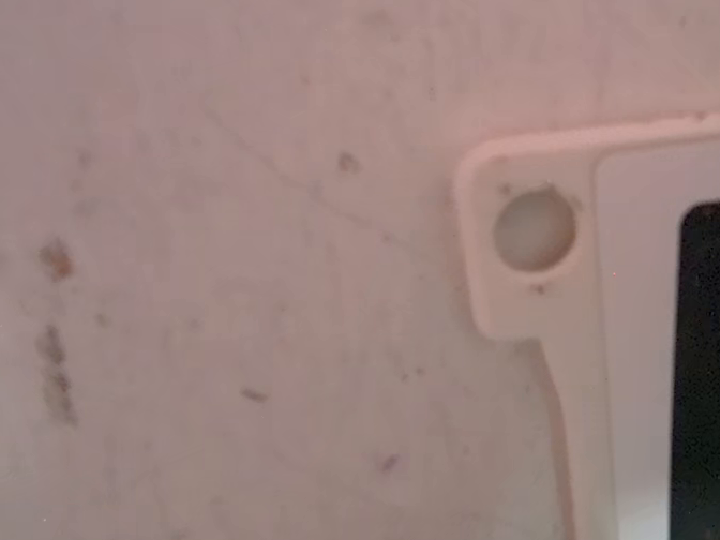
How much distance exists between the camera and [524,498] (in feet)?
0.280

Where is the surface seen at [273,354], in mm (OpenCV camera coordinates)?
(-7, 8, 76)

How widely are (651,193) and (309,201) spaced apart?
3.2cm

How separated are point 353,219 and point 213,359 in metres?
0.019

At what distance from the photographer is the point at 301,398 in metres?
0.079

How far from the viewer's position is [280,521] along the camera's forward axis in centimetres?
8.6

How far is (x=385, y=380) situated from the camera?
0.256 feet

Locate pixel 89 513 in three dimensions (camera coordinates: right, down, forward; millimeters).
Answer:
(-25, 23, 85)

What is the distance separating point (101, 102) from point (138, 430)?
0.031 m

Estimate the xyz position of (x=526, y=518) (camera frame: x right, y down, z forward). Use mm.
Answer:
(20, 28, 86)

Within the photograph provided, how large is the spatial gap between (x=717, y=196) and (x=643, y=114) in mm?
11

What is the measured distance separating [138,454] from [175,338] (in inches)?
0.53

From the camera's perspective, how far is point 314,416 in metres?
0.080

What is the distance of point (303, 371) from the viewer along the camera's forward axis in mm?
77

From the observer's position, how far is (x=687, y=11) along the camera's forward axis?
60 mm

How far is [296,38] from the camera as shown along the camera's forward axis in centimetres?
6.3

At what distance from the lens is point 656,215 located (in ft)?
0.215
